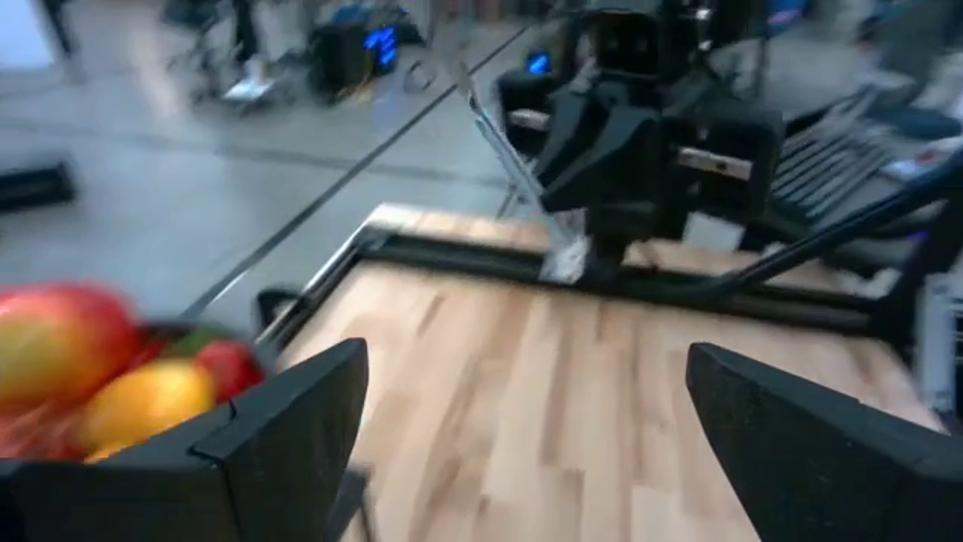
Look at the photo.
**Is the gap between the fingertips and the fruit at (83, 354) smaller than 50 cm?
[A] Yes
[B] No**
A

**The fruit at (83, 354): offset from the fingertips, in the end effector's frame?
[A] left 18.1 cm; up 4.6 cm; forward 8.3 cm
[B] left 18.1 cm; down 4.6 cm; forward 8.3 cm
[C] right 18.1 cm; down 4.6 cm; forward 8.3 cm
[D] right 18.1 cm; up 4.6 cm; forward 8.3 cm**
B

